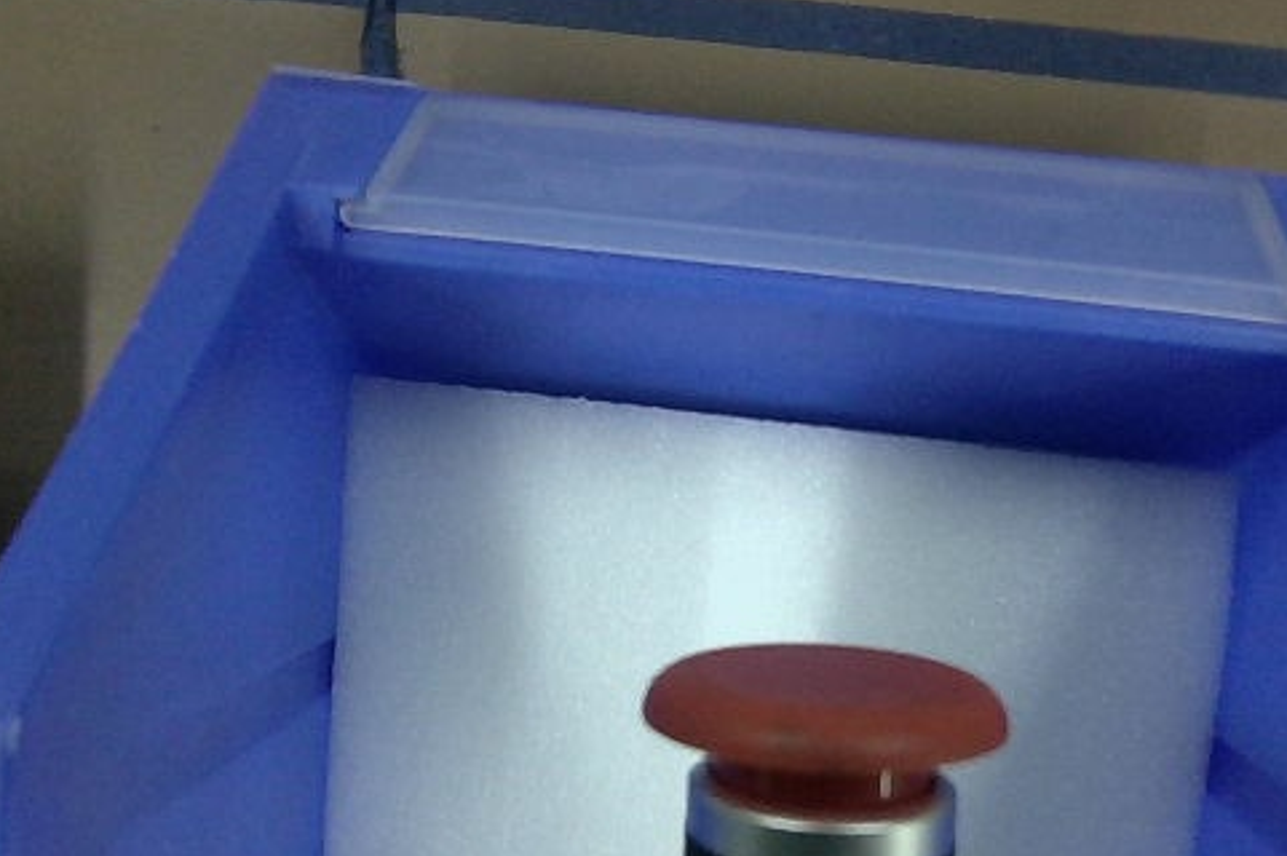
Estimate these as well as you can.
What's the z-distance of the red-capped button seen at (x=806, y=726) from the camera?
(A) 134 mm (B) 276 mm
A
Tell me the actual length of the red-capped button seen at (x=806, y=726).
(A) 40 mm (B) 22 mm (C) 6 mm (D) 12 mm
A
